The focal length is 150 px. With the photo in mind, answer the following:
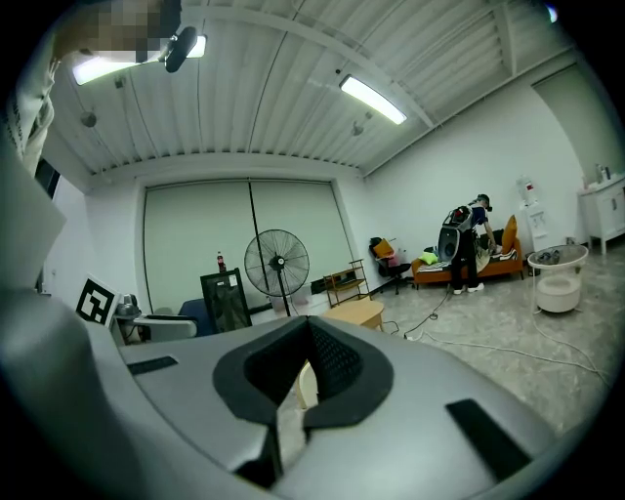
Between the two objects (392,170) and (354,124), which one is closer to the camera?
(354,124)

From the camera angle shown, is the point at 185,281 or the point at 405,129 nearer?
the point at 185,281

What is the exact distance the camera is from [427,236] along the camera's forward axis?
2.422 meters

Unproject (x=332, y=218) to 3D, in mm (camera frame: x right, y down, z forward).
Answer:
(453, -588, 2951)

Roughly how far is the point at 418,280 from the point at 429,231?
3.298 ft

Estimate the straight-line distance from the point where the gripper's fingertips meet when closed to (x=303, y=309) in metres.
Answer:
2.037

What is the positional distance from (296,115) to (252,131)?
653mm

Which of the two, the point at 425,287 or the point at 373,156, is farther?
the point at 373,156

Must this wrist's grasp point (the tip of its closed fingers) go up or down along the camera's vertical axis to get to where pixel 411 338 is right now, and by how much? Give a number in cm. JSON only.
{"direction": "down", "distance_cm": 80.2}

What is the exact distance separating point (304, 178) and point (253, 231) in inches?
58.23

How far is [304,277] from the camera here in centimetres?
169.7

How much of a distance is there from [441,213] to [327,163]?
8.090ft

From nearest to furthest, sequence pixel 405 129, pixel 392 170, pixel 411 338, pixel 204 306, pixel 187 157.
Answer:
pixel 411 338 → pixel 204 306 → pixel 187 157 → pixel 405 129 → pixel 392 170

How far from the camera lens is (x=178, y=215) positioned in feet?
5.736

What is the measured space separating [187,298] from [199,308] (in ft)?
1.896

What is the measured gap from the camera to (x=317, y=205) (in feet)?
9.395

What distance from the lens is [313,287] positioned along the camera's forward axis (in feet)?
8.119

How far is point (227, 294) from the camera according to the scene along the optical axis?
4.144 feet

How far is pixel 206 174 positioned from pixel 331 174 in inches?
91.79

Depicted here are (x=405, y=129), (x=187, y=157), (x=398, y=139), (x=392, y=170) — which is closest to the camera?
(x=187, y=157)

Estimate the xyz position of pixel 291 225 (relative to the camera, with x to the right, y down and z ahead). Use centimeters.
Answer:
(-32.6, -38.2, 253.0)

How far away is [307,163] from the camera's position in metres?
2.644

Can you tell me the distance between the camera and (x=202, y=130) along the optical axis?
1380 mm

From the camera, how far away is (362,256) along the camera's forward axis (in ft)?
9.330

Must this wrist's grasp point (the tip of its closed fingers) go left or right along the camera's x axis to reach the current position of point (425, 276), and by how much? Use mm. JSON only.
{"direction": "right", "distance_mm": 1887}

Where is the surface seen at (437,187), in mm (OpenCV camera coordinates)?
(2332, -1098, 2086)

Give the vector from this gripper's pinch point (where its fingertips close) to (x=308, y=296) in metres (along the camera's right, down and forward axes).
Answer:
(-0.023, 0.644, 1.913)
